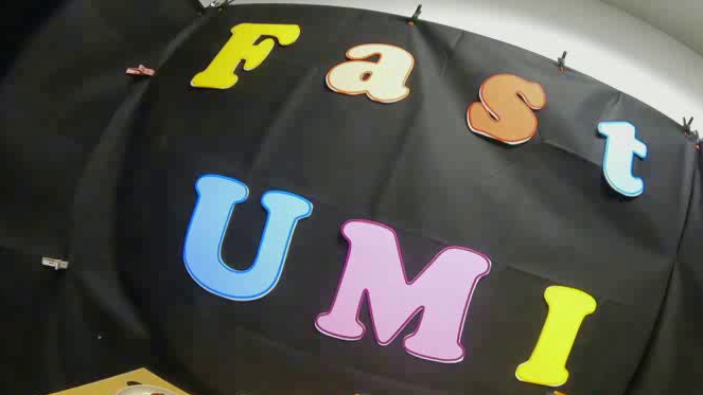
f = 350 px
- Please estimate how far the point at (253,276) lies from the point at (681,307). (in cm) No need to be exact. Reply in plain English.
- The direct distance between the point at (253,276) and the point at (681,307) works out to 113 cm.
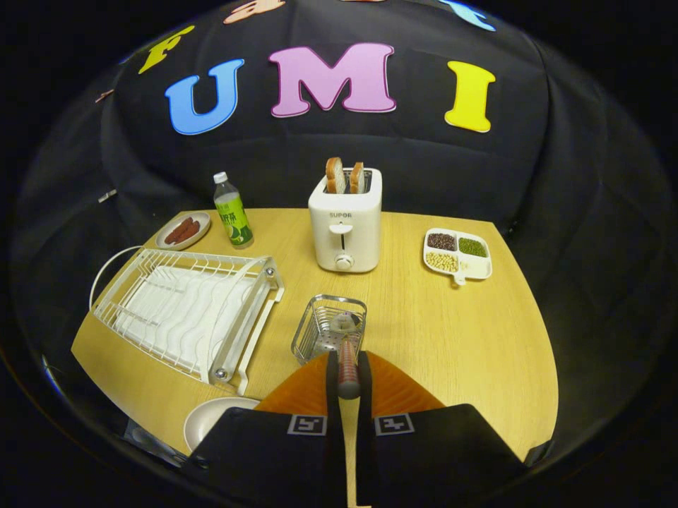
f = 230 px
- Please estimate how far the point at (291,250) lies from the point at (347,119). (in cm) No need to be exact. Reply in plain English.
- The direct distance between the point at (291,250) and the point at (347,119) works out to 42 cm.
